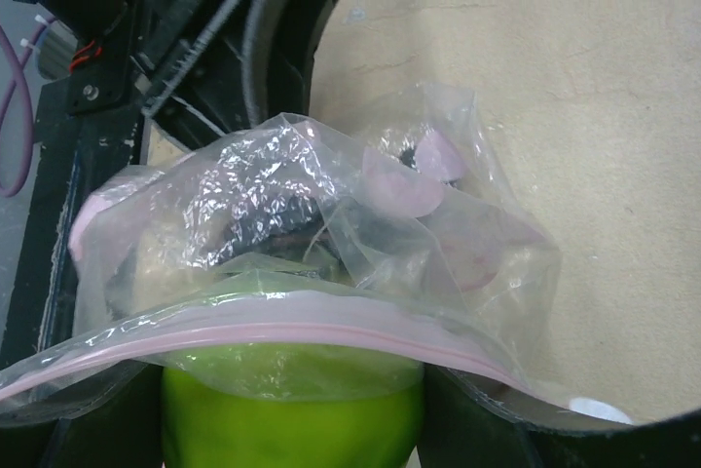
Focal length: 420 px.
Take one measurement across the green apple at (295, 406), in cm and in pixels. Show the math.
Actual size ≈ 6.4 cm
Opposite edges: (163, 406), (423, 406)
Apparent size = 423 − 163 = 260 px
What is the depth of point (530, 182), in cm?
23.1
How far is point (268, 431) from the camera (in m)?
0.093
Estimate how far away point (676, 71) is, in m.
0.218
